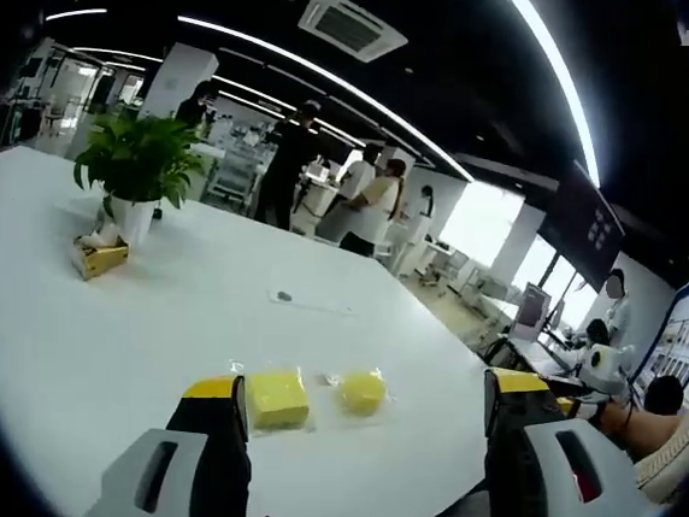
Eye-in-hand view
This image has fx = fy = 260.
Depth estimate for the surface at column 473, row 281, please. Measure in meters. Answer in a sentence.
In this image, the depth of the surface at column 473, row 281 is roughly 4.60 m.
Please identify which of the square block at column 276, row 397 and the surface at column 408, row 41 is nearest the camera. Answer in a sentence.
Out of the square block at column 276, row 397 and the surface at column 408, row 41, closest to the camera is the square block at column 276, row 397.
does the surface at column 537, row 276 sit further than 2 m away from the lens
Yes
Can you tell if the surface at column 423, row 193 is closer to the camera than the surface at column 242, row 168?
No
